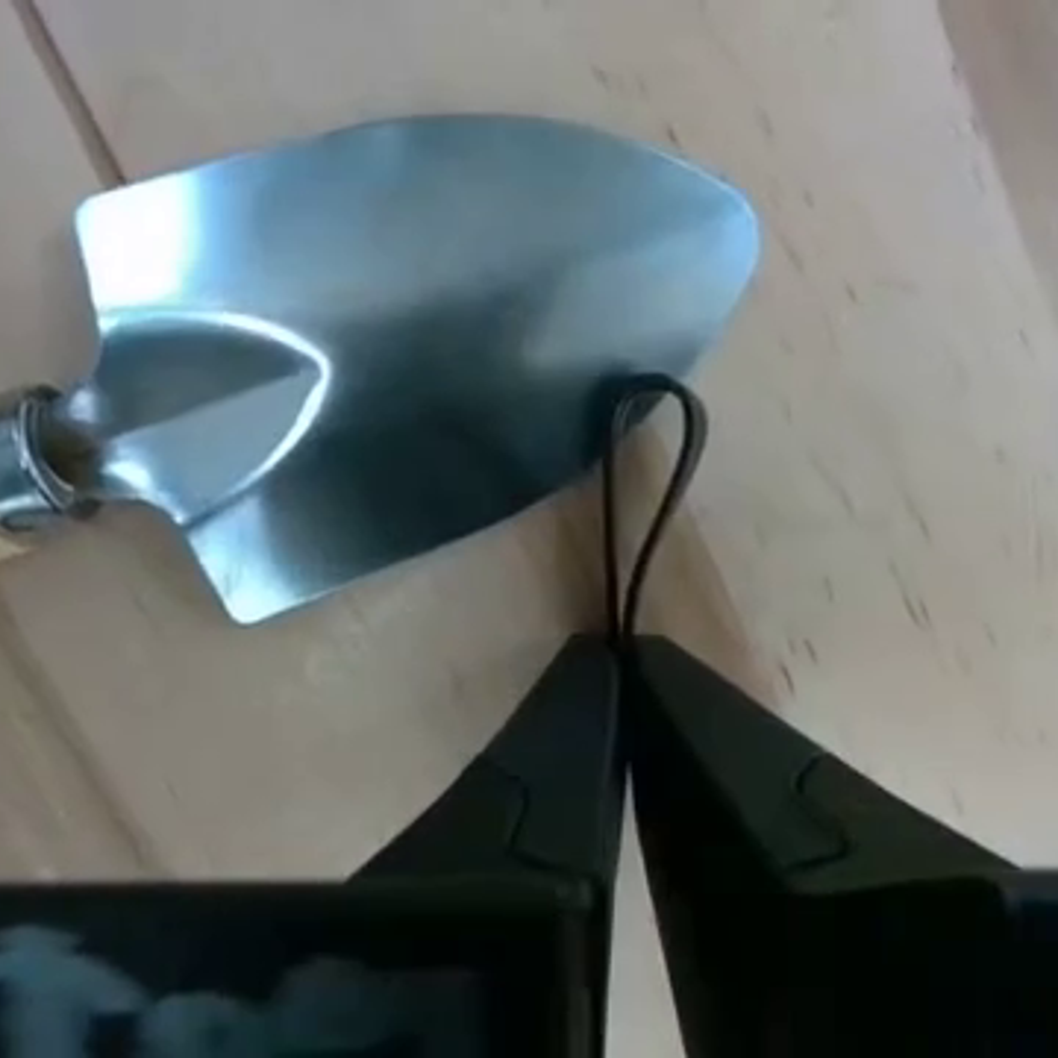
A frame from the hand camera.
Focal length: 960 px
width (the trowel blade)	0.042 meters
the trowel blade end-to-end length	0.071 meters
